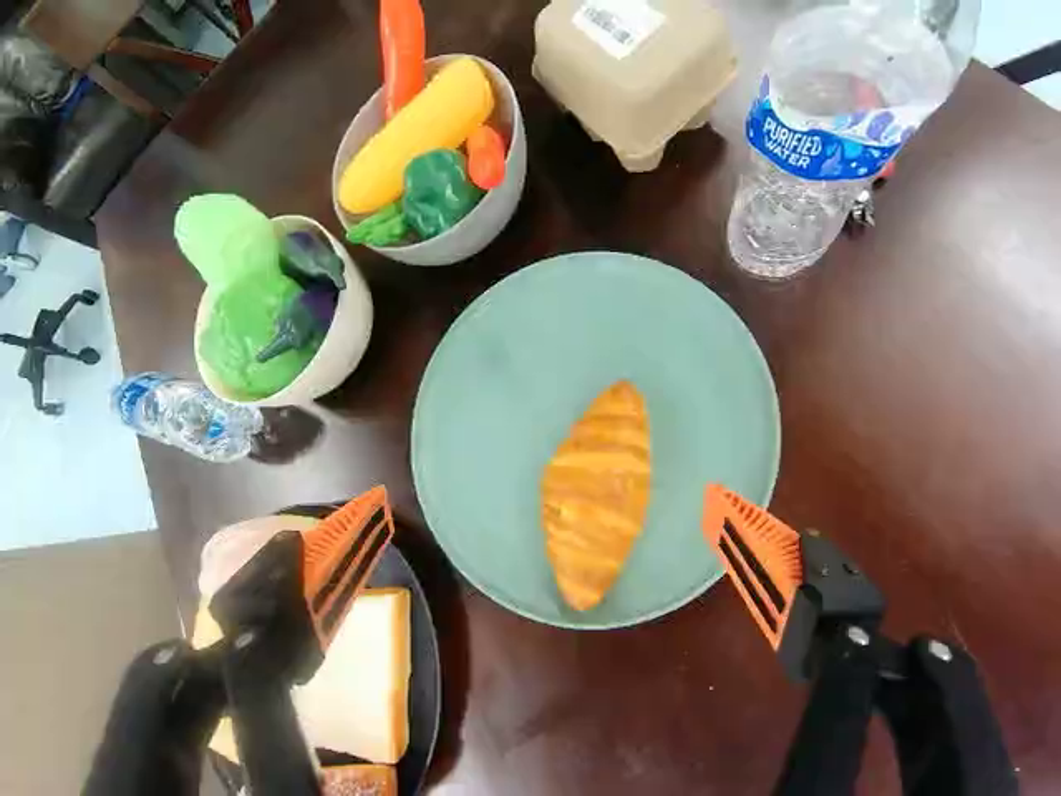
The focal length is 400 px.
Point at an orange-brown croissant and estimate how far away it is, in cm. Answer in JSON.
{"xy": [594, 481], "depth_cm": 23.1}
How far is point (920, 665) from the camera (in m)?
0.097
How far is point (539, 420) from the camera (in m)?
0.292
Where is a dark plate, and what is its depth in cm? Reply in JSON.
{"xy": [392, 572], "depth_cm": 30.4}
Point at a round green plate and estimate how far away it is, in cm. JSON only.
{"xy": [572, 324], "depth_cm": 29.4}
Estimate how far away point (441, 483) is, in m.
0.301
